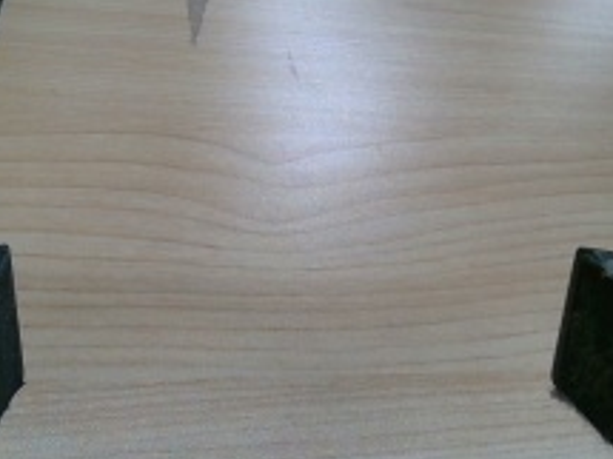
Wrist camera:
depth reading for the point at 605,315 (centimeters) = 9
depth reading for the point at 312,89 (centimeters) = 22
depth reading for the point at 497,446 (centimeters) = 14
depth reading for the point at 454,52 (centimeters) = 25
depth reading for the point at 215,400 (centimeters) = 13
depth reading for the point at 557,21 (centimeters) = 29
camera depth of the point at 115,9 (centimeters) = 24
